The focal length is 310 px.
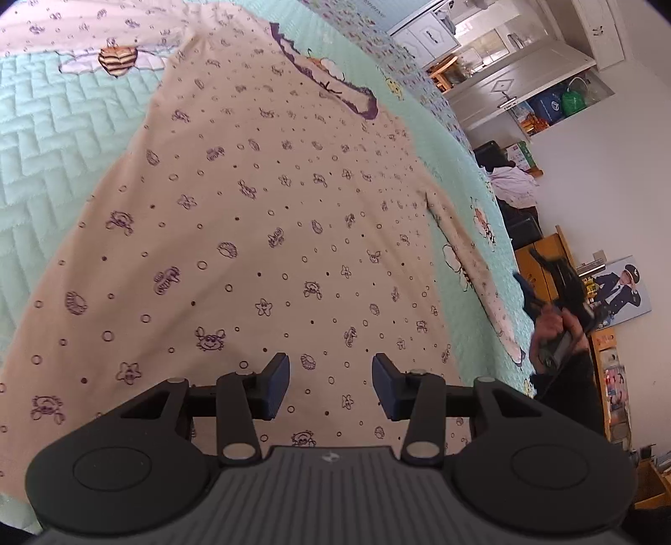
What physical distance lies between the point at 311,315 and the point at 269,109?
0.217 metres

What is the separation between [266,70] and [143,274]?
301 millimetres

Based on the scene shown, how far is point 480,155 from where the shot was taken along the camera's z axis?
5.579 ft

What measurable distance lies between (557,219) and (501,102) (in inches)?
48.11

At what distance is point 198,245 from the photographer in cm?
18.1

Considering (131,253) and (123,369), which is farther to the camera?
(131,253)

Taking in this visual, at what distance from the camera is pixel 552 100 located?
73.75 inches

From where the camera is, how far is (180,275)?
166mm

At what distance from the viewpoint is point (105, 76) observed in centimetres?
16.2

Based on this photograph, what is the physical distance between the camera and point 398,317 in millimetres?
309

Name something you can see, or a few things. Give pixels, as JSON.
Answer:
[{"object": "mint quilted bed", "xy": [49, 142]}]

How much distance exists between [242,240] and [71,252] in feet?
0.376

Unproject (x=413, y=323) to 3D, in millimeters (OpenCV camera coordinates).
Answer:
(89, 42, 324)

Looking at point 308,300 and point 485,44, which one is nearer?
point 308,300

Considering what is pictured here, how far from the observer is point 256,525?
39mm

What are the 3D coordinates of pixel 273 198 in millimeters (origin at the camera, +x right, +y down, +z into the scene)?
(-46, -69, 242)

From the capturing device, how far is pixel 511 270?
0.813m

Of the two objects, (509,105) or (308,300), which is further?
(509,105)
